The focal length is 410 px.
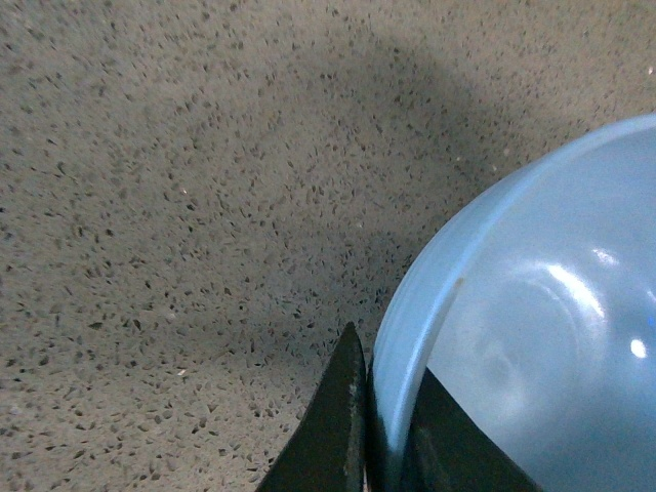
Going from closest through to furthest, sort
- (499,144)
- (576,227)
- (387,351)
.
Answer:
(387,351) → (576,227) → (499,144)

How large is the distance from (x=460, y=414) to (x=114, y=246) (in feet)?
0.372

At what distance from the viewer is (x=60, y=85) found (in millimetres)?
131

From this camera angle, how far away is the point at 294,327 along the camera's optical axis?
14.7 cm

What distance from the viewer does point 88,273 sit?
5.00 inches

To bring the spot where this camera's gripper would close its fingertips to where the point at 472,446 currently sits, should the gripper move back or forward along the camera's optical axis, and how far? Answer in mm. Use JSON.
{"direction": "back", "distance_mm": 39}

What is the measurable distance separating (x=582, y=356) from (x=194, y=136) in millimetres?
156

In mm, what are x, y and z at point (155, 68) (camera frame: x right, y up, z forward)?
(-60, 64, 142)

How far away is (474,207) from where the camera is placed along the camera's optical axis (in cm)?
7.9

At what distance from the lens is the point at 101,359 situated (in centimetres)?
12.5

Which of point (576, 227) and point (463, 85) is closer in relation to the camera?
point (576, 227)

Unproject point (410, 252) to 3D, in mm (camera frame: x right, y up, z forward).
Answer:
(34, 0, 167)

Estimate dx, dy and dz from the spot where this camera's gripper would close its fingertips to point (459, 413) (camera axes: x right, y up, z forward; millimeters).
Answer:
(14, -6, -32)

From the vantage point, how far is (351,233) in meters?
0.159

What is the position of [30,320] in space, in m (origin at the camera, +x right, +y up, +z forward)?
(-0.088, -0.020, 0.120)

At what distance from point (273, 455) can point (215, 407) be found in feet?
0.085

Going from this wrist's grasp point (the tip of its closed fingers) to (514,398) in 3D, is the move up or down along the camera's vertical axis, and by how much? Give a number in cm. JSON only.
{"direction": "down", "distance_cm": 2.7}

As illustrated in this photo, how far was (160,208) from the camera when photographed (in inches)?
5.39

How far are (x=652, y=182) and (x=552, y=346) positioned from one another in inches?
2.38

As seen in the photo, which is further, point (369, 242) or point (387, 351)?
point (369, 242)

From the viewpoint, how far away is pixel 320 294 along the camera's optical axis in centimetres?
15.2

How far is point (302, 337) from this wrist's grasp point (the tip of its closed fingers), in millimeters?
50

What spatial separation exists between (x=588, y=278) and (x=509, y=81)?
0.369ft

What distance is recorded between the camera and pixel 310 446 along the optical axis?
62mm

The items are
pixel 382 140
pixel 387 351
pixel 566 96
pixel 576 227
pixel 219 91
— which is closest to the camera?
pixel 387 351

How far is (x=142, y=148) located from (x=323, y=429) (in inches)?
4.49

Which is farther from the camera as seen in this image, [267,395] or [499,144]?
[499,144]
